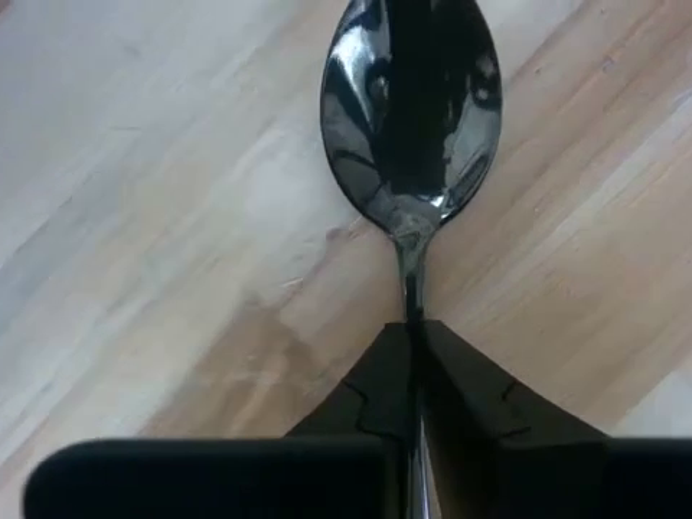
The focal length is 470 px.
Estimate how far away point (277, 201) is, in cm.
10.8
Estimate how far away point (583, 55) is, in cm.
10.4
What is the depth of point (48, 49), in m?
0.108
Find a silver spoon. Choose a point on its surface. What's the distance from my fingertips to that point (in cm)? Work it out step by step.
Where the fingertips would meet: at (418, 345), depth ≈ 11.0 cm
Silver spoon: at (411, 98), depth ≈ 9.9 cm
Ahead = object depth - fingertip depth = 9.9 - 11.0 = -1.1 cm
Right of the fingertips ≈ -0.2 cm
Down from the fingertips ≈ -5.4 cm
Total distance = √(ahead² + right² + down²) = √((-1.1)² + (-0.2)² + (-5.4)²) = 5.5 cm
